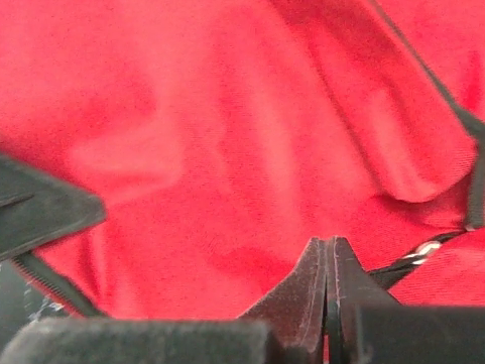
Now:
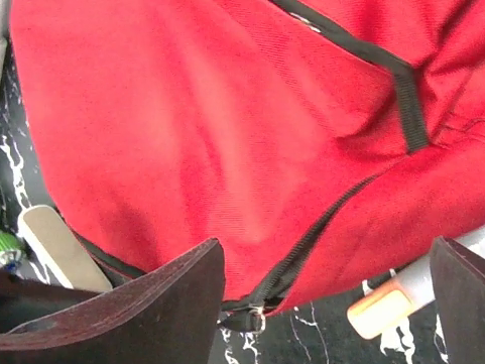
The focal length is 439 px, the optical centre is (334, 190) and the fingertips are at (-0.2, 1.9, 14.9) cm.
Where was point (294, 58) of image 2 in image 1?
[379, 111]
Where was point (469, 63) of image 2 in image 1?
out of view
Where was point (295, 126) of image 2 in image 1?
[338, 178]
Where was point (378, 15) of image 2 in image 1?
[476, 97]
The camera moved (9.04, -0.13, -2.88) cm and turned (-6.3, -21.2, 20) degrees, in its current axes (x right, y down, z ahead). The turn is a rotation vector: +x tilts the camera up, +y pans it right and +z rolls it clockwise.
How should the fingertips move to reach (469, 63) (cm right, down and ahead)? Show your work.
Same point in image 1: out of view, so can't triangulate
Estimated depth ≈ 19.5 cm
Right of the camera = (x - centre x) · depth / focal length = (469 - 334) · 19.5 / 439 = 6.0 cm
Down from the camera = (y - centre y) · depth / focal length = (63 - 190) · 19.5 / 439 = -5.6 cm
Offset = (right, down, depth) - fingertips = (6.0, -5.6, 19.5) - (-0.2, 1.9, 14.9) = (6.2, -7.5, 4.6) cm
If I closed now, would that point be between the fingertips? no
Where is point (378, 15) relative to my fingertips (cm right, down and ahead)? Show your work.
Same point in image 1: (476, 97)
Lens distortion: small
Without the rotation = (476, 97) rotated by (6.3, 21.2, -20) degrees = (632, -67)
Disparity in x = 632 - 378 = 254 px
Pixels from centre = 632 - 334 = 298 px
Depth = (focal length · move right - pixels from centre · move ahead) / disparity = (439 · 9.04 - 298 · (-2.88)) / 254 = (3968.56 - (-858.24)) / 254 = 4826.8 / 254 = 19.0 cm
Right of the camera = (x - centre x) · depth / focal length = (378 - 334) · 19.0 / 439 = 1.9 cm
Down from the camera = (y - centre y) · depth / focal length = (15 - 190) · 19.0 / 439 = -7.6 cm
Offset = (right, down, depth) - fingertips = (1.9, -7.6, 19.0) - (-0.2, 1.9, 14.9) = (2.1, -9.5, 4.1) cm
If I closed now, would that point be between the fingertips? no
